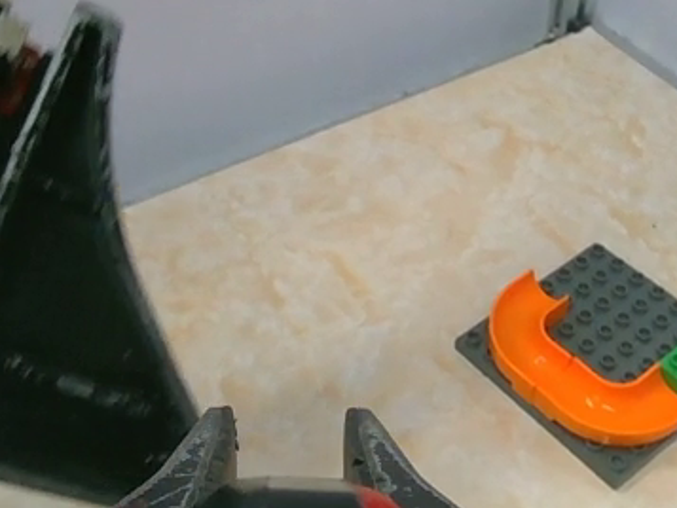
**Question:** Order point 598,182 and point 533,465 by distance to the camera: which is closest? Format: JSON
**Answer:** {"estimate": "point 533,465"}

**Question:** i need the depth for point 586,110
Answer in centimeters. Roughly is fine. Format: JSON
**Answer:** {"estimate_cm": 67}

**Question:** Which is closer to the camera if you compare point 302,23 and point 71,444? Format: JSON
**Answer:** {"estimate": "point 71,444"}

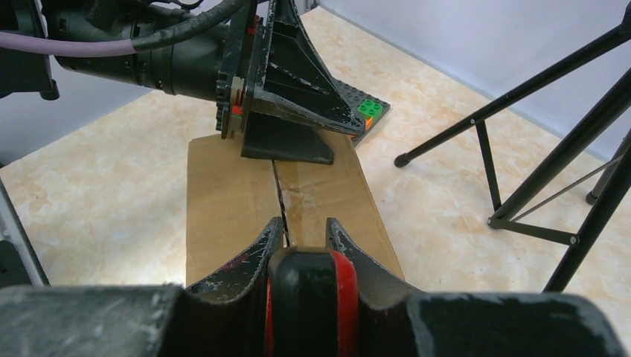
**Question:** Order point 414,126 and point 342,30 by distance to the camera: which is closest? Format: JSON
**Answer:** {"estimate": "point 414,126"}

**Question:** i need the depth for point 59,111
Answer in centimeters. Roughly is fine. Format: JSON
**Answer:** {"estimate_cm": 57}

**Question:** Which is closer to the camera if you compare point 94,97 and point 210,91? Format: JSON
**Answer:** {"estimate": "point 210,91"}

